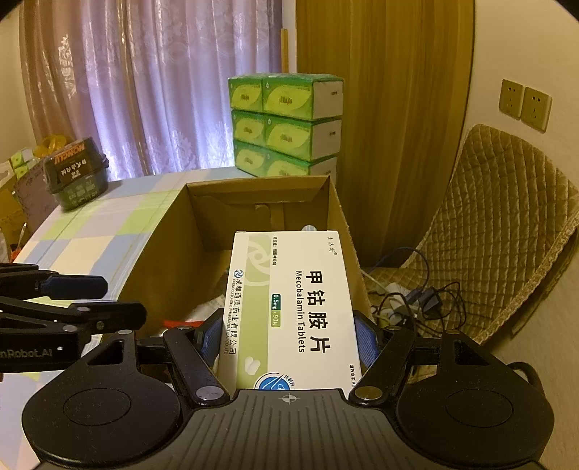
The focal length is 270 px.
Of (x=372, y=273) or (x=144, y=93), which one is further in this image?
(x=144, y=93)

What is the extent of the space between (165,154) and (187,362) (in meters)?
1.66

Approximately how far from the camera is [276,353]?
0.11 metres

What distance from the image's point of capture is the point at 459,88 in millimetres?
549

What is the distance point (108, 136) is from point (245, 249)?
1.70 meters

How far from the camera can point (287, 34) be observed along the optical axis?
2.385ft

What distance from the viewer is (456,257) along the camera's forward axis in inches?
24.76

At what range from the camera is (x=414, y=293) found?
607mm

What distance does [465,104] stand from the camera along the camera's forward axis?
0.58 m

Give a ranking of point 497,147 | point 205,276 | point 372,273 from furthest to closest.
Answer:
point 372,273 > point 497,147 > point 205,276

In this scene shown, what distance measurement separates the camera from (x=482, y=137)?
499 millimetres

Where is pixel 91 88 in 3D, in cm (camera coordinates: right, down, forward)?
(-115.7, -95.5, 107.1)

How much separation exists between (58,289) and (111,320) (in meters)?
0.06

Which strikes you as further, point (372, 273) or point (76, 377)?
point (372, 273)

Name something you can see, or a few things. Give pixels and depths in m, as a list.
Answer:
- white Mecobalamin tablet box (293, 307): 0.130 m
- open cardboard box (170, 246): 0.318 m
- dark tin (76, 174): 0.546 m
- quilted chair (507, 224): 0.442 m

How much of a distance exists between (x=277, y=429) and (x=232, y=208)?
36.5 centimetres

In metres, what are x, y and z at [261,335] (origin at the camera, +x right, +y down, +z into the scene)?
(-0.012, 0.039, 0.120)

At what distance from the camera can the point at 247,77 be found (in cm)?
49.6
